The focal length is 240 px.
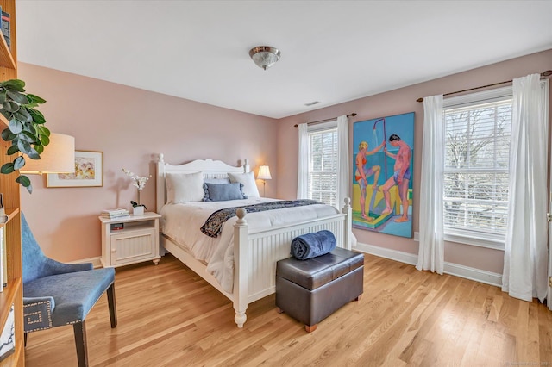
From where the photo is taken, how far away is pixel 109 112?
3186 mm

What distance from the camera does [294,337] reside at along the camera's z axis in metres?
1.83

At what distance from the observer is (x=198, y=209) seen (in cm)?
270

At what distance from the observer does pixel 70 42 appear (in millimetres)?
2264

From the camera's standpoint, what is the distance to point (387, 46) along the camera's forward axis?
231 cm

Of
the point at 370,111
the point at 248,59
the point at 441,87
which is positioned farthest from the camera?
the point at 370,111

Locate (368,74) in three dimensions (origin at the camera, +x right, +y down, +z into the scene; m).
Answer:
(1.13, -1.33, 2.98)

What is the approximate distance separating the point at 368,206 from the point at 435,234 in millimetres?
951

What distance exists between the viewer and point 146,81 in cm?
317

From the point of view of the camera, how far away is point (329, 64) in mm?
2697

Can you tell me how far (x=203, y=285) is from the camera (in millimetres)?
2662

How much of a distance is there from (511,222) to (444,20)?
2088 mm

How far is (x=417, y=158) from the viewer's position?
3240 millimetres

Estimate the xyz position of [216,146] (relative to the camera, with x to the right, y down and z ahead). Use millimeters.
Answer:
(-1049, -641, 4262)

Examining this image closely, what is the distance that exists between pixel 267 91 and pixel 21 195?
10.5 ft

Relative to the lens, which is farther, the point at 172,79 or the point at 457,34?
the point at 172,79

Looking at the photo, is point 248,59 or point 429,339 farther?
point 248,59

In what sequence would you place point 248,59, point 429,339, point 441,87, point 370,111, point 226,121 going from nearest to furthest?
point 429,339 → point 248,59 → point 441,87 → point 370,111 → point 226,121

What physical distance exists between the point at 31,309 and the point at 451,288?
347cm

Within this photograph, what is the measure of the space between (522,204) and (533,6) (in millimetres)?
1731

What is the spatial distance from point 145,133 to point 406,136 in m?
3.65

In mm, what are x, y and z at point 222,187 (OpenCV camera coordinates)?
(-793, 57, 3582)

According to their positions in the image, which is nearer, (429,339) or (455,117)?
(429,339)
